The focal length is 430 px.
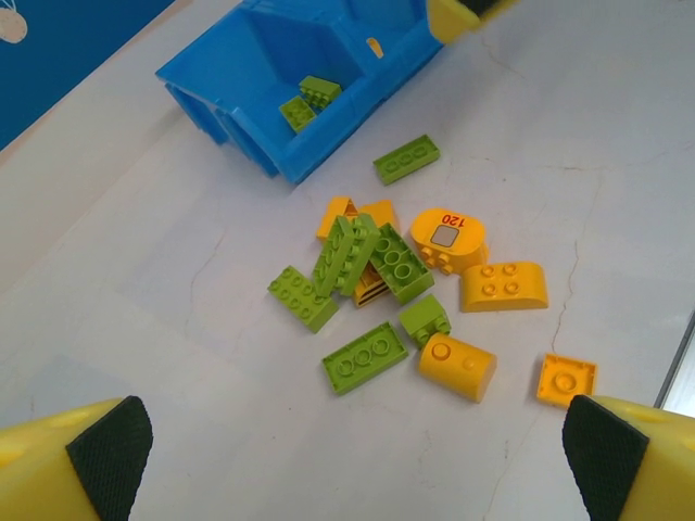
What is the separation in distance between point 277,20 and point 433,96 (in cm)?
21.0

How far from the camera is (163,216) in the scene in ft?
1.809

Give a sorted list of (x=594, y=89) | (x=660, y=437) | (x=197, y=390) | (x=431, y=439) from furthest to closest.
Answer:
(x=594, y=89) > (x=197, y=390) > (x=431, y=439) > (x=660, y=437)

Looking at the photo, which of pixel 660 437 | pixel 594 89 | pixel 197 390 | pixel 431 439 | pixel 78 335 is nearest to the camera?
pixel 660 437

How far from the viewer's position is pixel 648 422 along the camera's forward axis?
7.5cm

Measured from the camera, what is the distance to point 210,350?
1.333 ft

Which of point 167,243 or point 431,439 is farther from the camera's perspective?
point 167,243

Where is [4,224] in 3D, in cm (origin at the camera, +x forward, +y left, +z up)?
(56.0, 45.5, 4.7)

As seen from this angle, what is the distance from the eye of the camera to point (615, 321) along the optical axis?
0.296 m

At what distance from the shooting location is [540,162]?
1.284 ft

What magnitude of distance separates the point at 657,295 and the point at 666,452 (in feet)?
0.930

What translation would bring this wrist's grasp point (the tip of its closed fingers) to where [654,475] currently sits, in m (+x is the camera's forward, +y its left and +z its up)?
(-0.026, -0.047, 0.000)

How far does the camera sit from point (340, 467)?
30.7 centimetres

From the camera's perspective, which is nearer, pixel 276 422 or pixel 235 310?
pixel 276 422

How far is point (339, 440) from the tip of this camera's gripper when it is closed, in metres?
0.245

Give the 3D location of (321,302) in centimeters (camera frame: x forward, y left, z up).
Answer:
(36.5, 2.2, -3.6)

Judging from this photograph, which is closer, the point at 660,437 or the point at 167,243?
the point at 660,437

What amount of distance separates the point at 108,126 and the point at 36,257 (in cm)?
21.3

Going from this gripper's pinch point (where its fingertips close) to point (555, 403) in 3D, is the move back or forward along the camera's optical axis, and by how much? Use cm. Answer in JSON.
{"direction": "forward", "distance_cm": 18.0}

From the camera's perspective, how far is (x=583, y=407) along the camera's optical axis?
3.40 inches

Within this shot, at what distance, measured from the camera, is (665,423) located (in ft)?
0.244

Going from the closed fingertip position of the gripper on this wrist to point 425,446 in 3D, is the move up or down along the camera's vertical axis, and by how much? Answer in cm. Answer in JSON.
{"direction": "down", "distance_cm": 9.5}

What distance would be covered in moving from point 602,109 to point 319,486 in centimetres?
41.2

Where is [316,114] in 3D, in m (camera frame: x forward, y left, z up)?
(0.547, 0.041, 0.187)

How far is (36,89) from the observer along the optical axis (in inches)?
21.14

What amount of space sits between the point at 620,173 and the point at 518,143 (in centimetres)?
9.4

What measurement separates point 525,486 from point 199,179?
501 millimetres
